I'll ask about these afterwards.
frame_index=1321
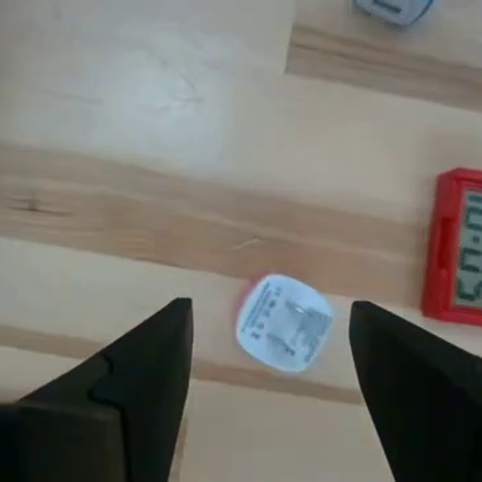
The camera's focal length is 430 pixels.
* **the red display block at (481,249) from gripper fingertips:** 11cm
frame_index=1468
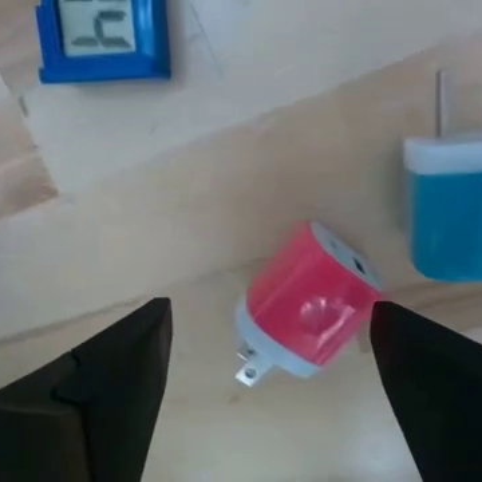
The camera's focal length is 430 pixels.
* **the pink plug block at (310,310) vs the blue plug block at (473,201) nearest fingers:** The pink plug block
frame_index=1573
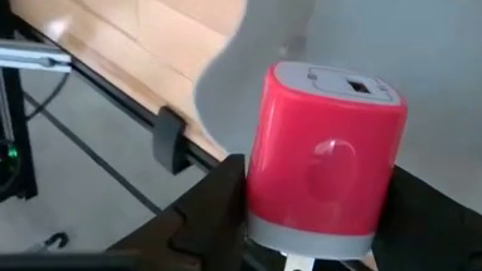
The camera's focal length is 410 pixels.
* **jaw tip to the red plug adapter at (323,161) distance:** 3cm
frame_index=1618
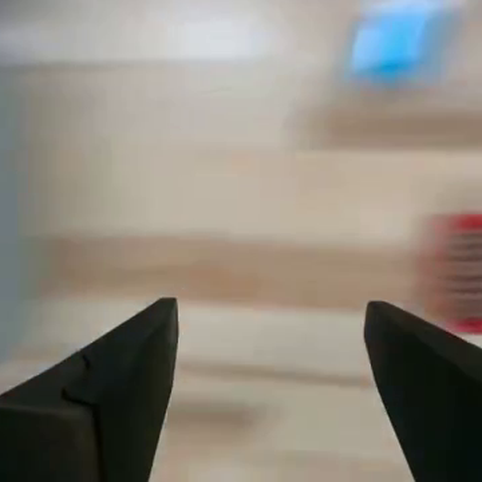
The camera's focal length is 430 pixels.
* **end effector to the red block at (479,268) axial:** 12cm
